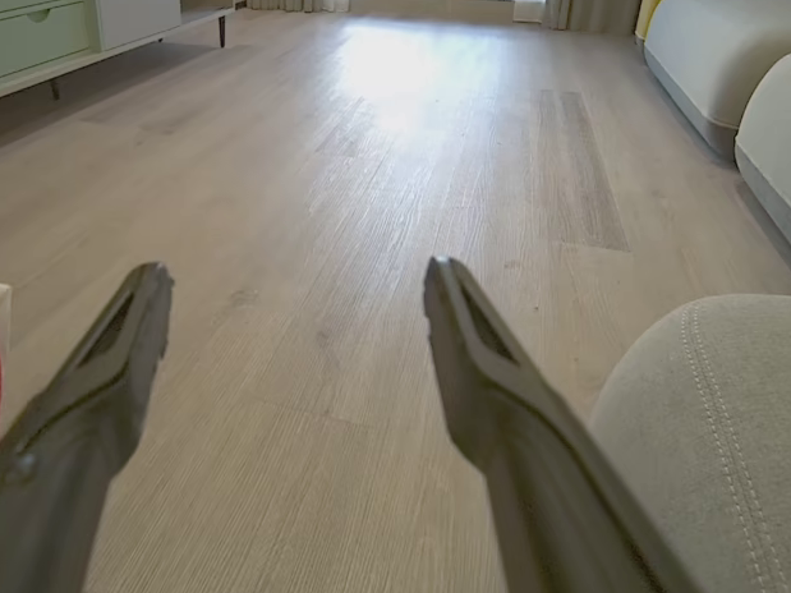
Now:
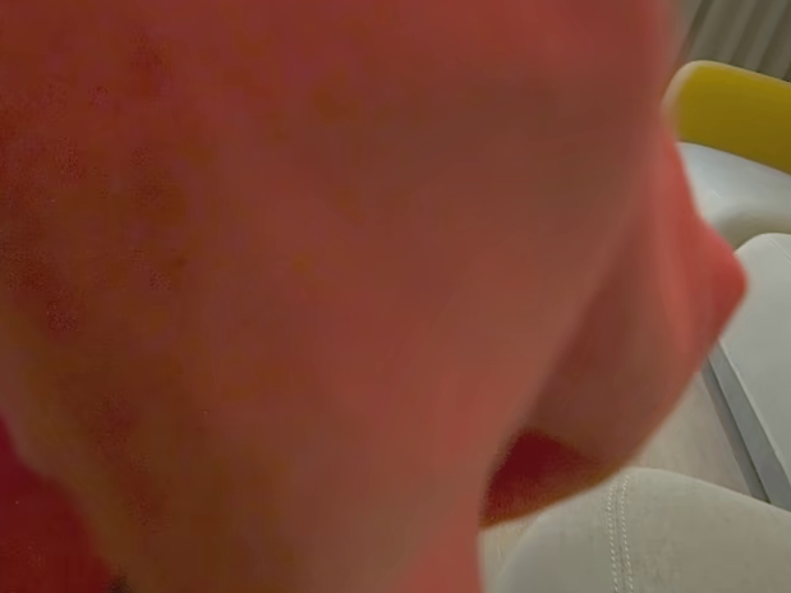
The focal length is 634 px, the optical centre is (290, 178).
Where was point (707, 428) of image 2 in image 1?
[767, 259]
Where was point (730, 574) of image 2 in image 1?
out of view
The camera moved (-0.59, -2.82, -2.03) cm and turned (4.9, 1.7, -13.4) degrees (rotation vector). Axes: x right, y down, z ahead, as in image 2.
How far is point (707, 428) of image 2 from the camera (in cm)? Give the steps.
Same point in image 1: (767, 259)
Lens distortion: small
With the camera's turn undone = (767, 259) rotated by (-4.9, -1.7, 13.4) degrees = (711, 419)
Disparity in y = 419 - 428 = -9 px, too small to triangulate
Estimated depth ≈ 116.5 cm
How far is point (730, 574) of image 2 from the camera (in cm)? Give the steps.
Same point in image 1: out of view, so can't triangulate
Estimated depth ≈ 36.4 cm
